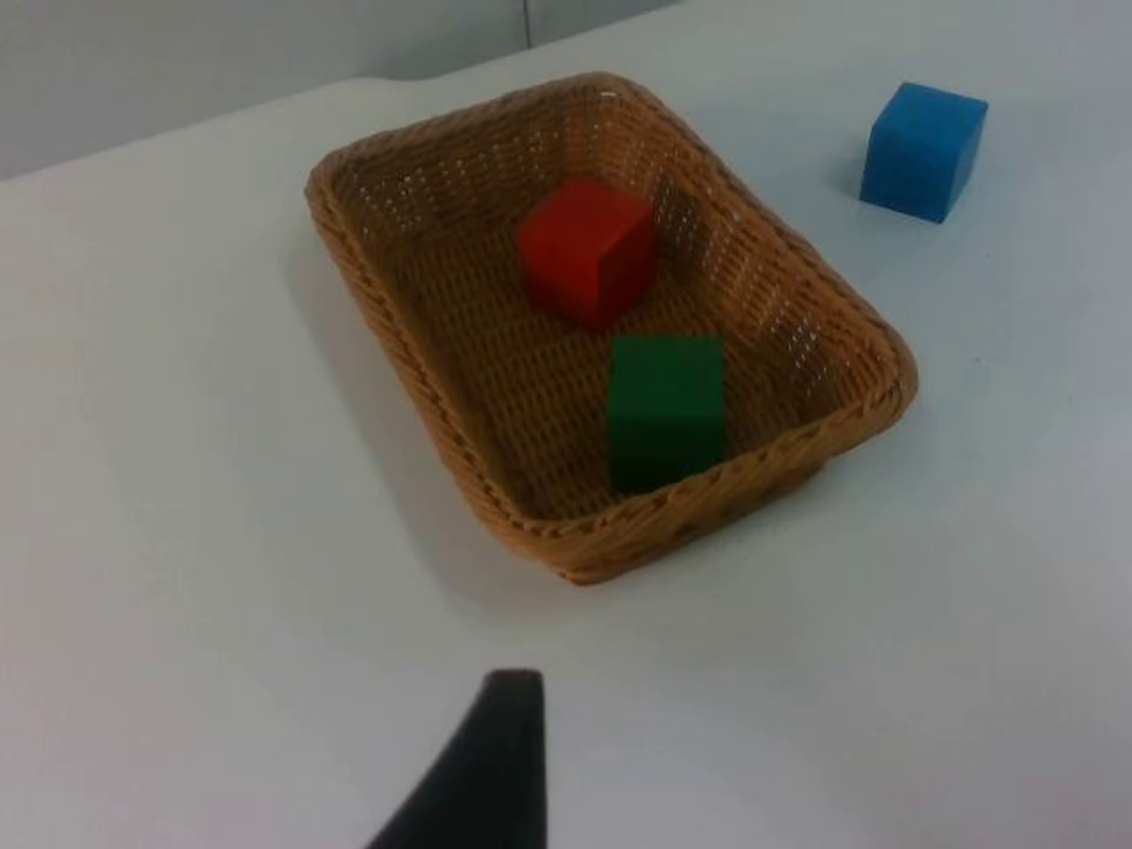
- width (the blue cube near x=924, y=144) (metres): 0.055
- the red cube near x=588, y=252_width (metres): 0.073
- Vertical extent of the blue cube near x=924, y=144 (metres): 0.051
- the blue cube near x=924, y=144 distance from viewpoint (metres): 0.579
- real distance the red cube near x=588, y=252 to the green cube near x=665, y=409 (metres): 0.110
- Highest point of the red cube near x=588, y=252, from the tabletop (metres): 0.063
